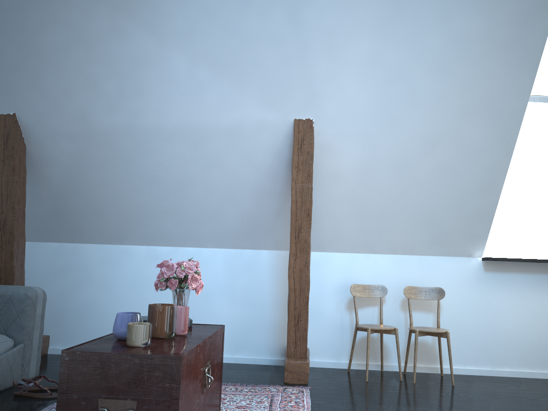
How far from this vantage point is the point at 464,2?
2925mm

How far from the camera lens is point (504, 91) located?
3204mm

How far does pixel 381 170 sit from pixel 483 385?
1.75 meters

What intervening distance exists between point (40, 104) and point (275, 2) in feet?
6.12

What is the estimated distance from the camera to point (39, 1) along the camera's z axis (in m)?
3.09

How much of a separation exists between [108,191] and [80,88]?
863mm

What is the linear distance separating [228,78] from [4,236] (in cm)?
206

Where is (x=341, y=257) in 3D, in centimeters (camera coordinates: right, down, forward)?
(58, 44, 404)

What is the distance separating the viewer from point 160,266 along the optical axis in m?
2.32

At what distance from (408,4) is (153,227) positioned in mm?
2589

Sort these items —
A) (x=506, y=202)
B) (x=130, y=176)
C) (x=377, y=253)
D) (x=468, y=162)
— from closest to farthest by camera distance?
(x=468, y=162) < (x=130, y=176) < (x=377, y=253) < (x=506, y=202)

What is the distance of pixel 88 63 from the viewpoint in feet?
10.8

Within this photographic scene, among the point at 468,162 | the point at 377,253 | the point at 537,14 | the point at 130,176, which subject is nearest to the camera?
the point at 537,14

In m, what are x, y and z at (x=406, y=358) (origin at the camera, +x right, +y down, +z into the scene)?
(1.06, 1.22, 3.78)

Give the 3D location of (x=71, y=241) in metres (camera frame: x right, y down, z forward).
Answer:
(-1.78, 0.31, 4.18)

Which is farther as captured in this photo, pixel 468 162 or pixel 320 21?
pixel 468 162

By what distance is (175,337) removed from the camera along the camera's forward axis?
203 cm

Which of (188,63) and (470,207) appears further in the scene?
(470,207)

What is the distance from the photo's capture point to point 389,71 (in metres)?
3.18

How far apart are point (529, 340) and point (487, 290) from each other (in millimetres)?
508

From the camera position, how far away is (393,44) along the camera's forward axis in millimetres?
3087

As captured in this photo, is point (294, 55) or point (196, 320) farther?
point (196, 320)

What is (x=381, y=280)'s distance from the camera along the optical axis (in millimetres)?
3999
